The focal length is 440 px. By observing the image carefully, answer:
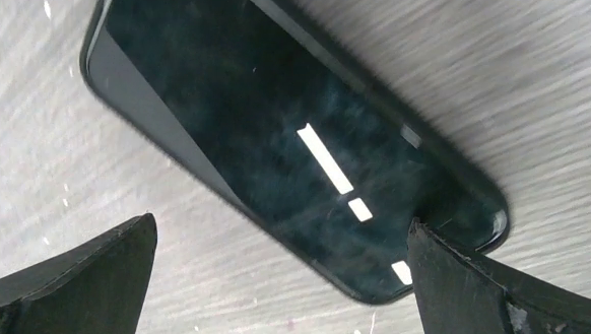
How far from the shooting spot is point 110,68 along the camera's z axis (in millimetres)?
163

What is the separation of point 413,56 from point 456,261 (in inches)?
2.45

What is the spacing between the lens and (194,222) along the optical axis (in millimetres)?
205

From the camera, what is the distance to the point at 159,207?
0.207 meters

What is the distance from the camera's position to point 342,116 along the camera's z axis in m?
0.142

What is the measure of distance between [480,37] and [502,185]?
0.051 meters

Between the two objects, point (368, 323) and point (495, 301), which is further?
point (368, 323)

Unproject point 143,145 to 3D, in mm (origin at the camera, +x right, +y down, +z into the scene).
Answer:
(-65, -9, 188)

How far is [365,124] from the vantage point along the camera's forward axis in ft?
0.464

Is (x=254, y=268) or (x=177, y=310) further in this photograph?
(x=177, y=310)

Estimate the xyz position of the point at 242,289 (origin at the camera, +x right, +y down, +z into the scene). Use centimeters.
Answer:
(-2.7, 6.3, 22.2)

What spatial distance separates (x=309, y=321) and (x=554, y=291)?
148 mm

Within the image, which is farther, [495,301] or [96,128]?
[96,128]

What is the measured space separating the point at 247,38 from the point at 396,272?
10.4cm

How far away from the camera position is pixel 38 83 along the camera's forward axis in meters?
0.188

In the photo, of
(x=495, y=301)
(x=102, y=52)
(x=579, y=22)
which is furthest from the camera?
(x=102, y=52)

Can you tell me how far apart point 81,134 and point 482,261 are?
0.172 m

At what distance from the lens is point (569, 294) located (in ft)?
0.289

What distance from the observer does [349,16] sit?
133mm

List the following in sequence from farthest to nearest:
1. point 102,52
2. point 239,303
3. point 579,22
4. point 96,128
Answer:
1. point 239,303
2. point 96,128
3. point 102,52
4. point 579,22

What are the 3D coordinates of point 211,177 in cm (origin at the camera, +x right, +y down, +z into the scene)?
(-3.4, 0.4, 17.6)

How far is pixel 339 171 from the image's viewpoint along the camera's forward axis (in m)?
0.154

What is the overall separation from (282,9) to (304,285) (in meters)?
0.128
